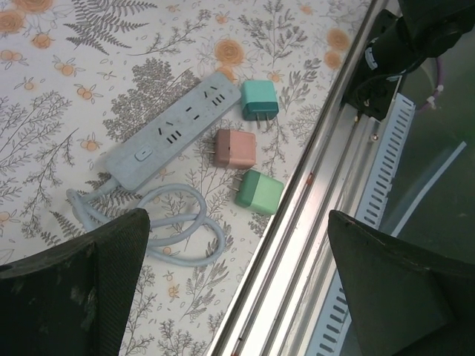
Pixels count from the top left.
Prompt: Moving the grey-blue power strip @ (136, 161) the greatest distance sideways to touch a side border, which border, left or right, would it touch?
Response: Right

Prompt: If this photo is mirrored horizontally, which side of the grey-blue power strip will the green plug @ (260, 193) be on, left or right?
Response: Left

